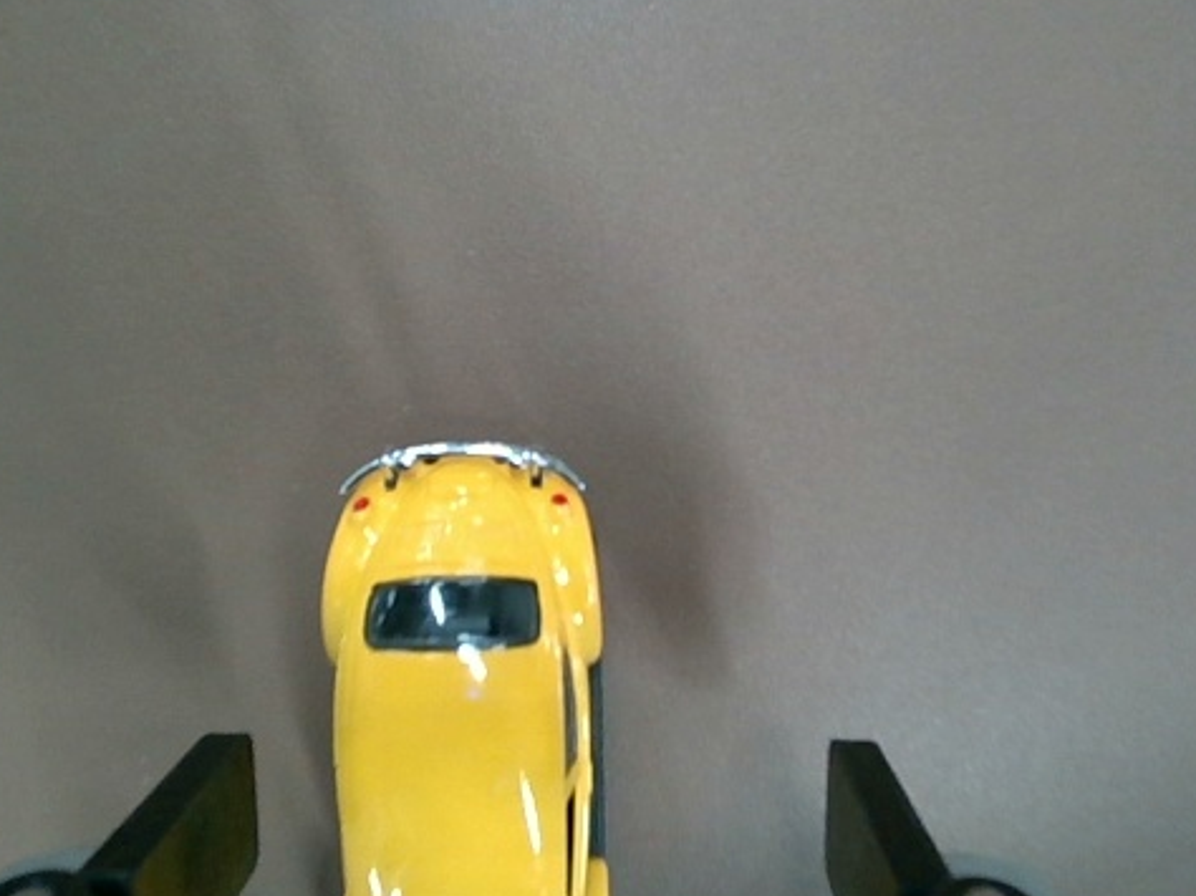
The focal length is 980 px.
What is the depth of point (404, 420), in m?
0.173
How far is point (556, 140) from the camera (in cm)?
17.1
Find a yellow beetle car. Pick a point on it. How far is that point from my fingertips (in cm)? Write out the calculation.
Where the fingertips would meet: pixel (549, 763), depth: about 16.4 cm
Yellow beetle car: pixel (460, 581), depth: about 14.4 cm
Forward = object depth - fingertip depth = 14.4 - 16.4 = -2.0 cm
Right of the fingertips: about -1.2 cm
Down from the fingertips: about -3.4 cm
Straight-line distance = sqrt(forward^2 + right^2 + down^2) = sqrt((-2.0)^2 + (-1.2)^2 + (-3.4)^2) = 4.1 cm
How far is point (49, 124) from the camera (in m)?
0.165
